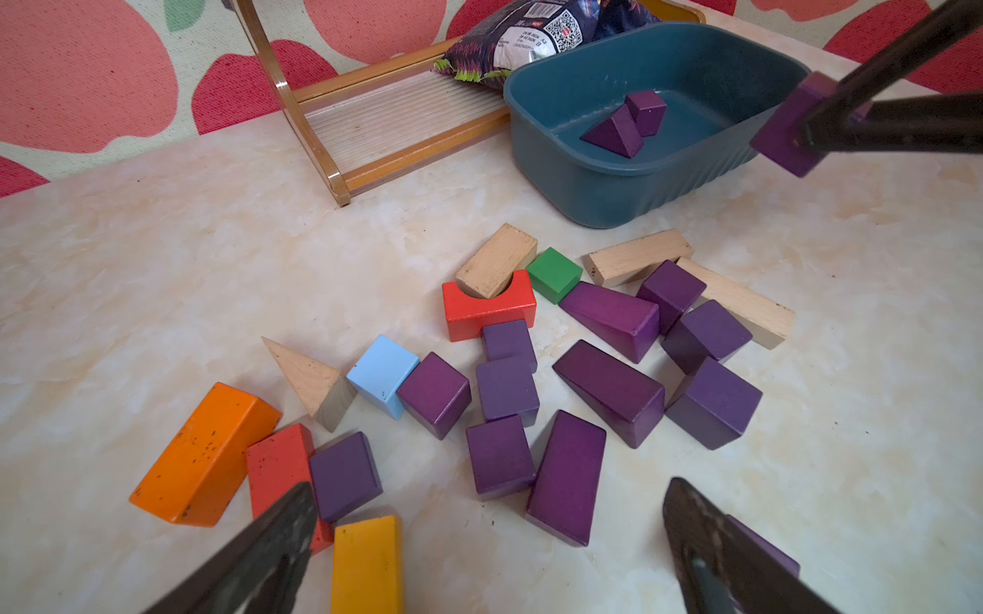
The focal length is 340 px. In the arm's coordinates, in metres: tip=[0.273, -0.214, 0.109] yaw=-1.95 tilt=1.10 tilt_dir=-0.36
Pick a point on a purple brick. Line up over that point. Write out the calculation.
Purple brick: pixel (626, 397)
Spot straight below the gripper: (491, 527)
Offset right in the image: about 0.075 m
Offset up in the image: about 0.055 m
Image right, in the arm's axes = (cos(yaw), sin(yaw)) = (cos(-1.95), sin(-1.95)) = (-0.370, -0.929)
Image up, in the arm's axes = (-sin(yaw), cos(yaw)) = (0.929, -0.370)
Move = offset right * image right + offset up * image up = 0.075 * (-0.370, -0.929) + 0.055 * (0.929, -0.370) = (0.023, -0.090) m
New position = tip + move = (0.273, -0.214) + (0.023, -0.090) = (0.296, -0.304) m
Distance to move = sqrt(0.023^2 + (-0.090)^2) = 0.093 m
Lined up to begin with (within 0.02 m)? 0.093 >= 0.02, so no
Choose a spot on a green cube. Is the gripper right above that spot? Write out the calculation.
Green cube: pixel (554, 273)
Spot straight below the gripper: (491, 527)
Offset right in the image: about 0.047 m
Offset up in the image: about 0.142 m
Image right, in the arm's axes = (cos(yaw), sin(yaw)) = (cos(-1.95), sin(-1.95)) = (-0.370, -0.929)
Image up, in the arm's axes = (-sin(yaw), cos(yaw)) = (0.929, -0.370)
Move = offset right * image right + offset up * image up = 0.047 * (-0.370, -0.929) + 0.142 * (0.929, -0.370) = (0.115, -0.096) m
New position = tip + move = (0.273, -0.214) + (0.115, -0.096) = (0.388, -0.310) m
Distance to move = sqrt(0.115^2 + (-0.096)^2) = 0.150 m
Lined up (within 0.02 m)? 0.150 >= 0.02, so no
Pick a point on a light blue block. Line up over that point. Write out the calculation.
Light blue block: pixel (384, 367)
Spot straight below the gripper: (491, 527)
Offset right in the image: about -0.059 m
Offset up in the image: about 0.070 m
Image right, in the arm's axes = (cos(yaw), sin(yaw)) = (cos(-1.95), sin(-1.95)) = (-0.370, -0.929)
Image up, in the arm's axes = (-sin(yaw), cos(yaw)) = (0.929, -0.370)
Move = offset right * image right + offset up * image up = -0.059 * (-0.370, -0.929) + 0.070 * (0.929, -0.370) = (0.087, 0.029) m
New position = tip + move = (0.273, -0.214) + (0.087, 0.029) = (0.360, -0.185) m
Distance to move = sqrt(0.087^2 + 0.029^2) = 0.092 m
Lined up to begin with (within 0.02 m)? 0.092 >= 0.02, so no
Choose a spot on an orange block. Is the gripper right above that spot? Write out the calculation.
Orange block: pixel (192, 480)
Spot straight below the gripper: (491, 527)
Offset right in the image: about -0.143 m
Offset up in the image: about 0.016 m
Image right, in the arm's axes = (cos(yaw), sin(yaw)) = (cos(-1.95), sin(-1.95)) = (-0.370, -0.929)
Image up, in the arm's axes = (-sin(yaw), cos(yaw)) = (0.929, -0.370)
Move = offset right * image right + offset up * image up = -0.143 * (-0.370, -0.929) + 0.016 * (0.929, -0.370) = (0.068, 0.127) m
New position = tip + move = (0.273, -0.214) + (0.068, 0.127) = (0.341, -0.087) m
Distance to move = sqrt(0.068^2 + 0.127^2) = 0.144 m
Lined up (within 0.02 m)? 0.144 >= 0.02, so no
